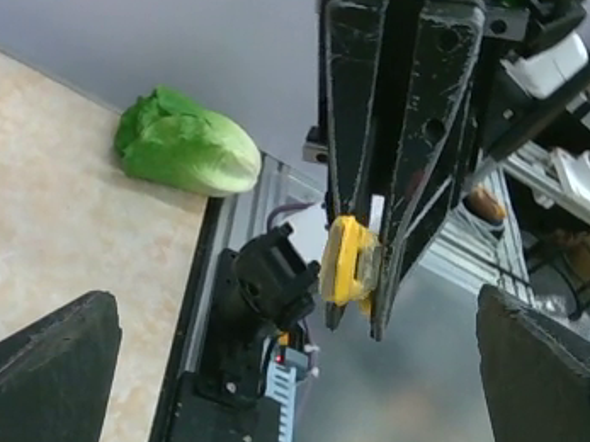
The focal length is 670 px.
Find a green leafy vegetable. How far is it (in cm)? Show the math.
Pixel: (175, 143)
Edges: (120, 124), (261, 161)
Apparent span = √((261 − 120)² + (161 − 124)²) = 146 px
Real span ≈ 17.6 cm
Depth = focal length × real span ÷ apparent span = 670 × 17.6 ÷ 146 = 80.8 cm
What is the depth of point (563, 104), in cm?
58.4
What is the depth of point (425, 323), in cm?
93.5
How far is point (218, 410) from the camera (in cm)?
65.7
